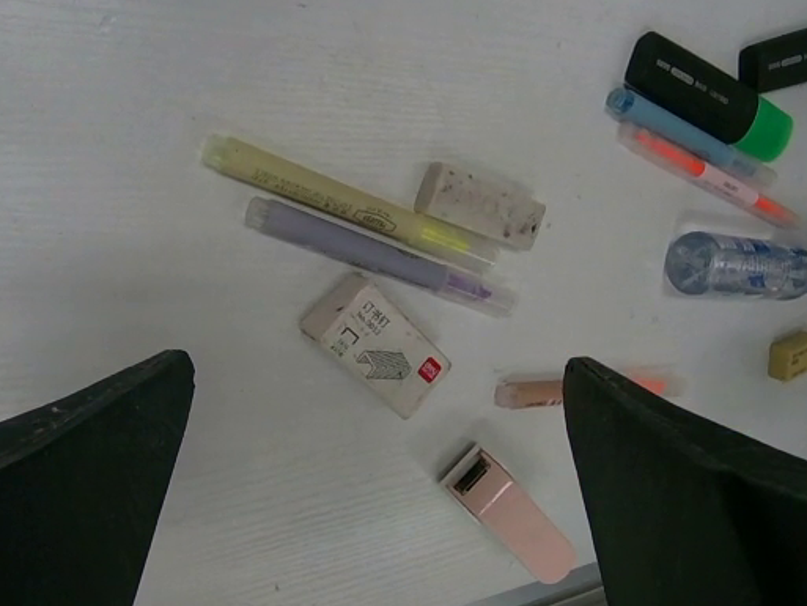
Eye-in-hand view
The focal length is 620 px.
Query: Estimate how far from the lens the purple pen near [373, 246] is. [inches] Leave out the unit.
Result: 8.9
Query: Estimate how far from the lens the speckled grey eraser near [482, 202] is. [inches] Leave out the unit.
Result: 9.4
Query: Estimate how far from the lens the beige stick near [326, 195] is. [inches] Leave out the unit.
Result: 8.3
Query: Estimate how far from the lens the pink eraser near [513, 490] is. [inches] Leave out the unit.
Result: 10.3
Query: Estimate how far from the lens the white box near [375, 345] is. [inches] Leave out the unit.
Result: 9.0
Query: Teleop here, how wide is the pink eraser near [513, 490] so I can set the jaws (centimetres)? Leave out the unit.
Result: 2.2
